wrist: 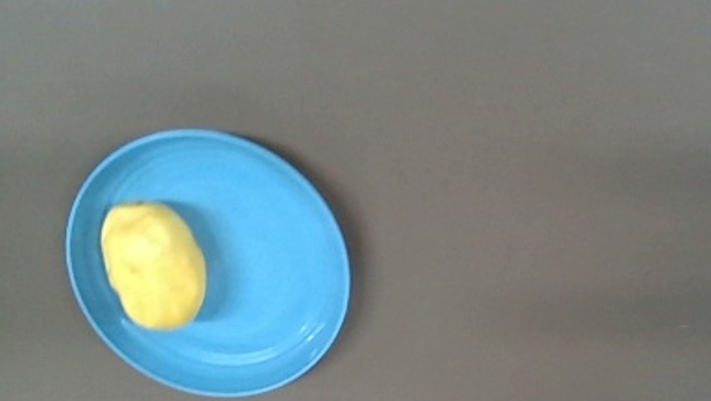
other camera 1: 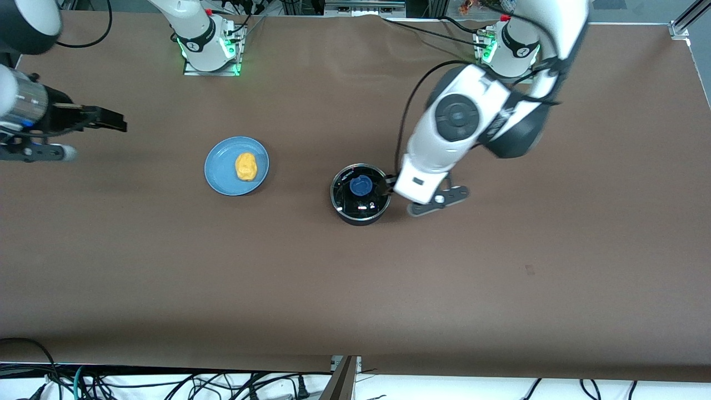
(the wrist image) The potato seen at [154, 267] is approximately 6 cm in width.
